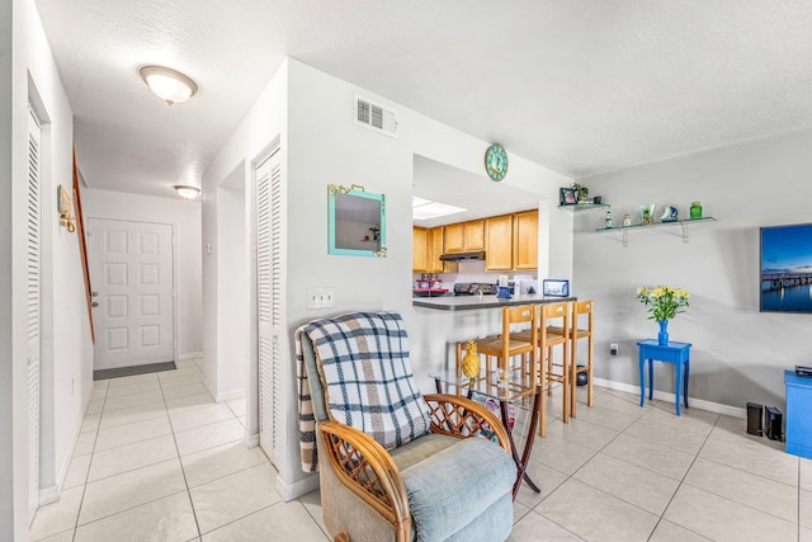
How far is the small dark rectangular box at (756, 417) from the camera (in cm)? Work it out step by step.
Edge pixels: (754, 403), (755, 436)
Actual span ≈ 26.4 cm
Apparent span = √((755 - 754)² + (436 - 403)²) = 33 px
Focal length ≈ 350 px
Depth = focal length · actual span / apparent span = 350 · 26.4 / 33 = 280.0 cm
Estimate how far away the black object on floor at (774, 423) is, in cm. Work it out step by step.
Edge pixels: (774, 407), (774, 440)
Actual span ≈ 25.8 cm
Apparent span = 440 - 407 = 33 px
Depth = focal length · actual span / apparent span = 350 · 25.8 / 33 = 273.6 cm
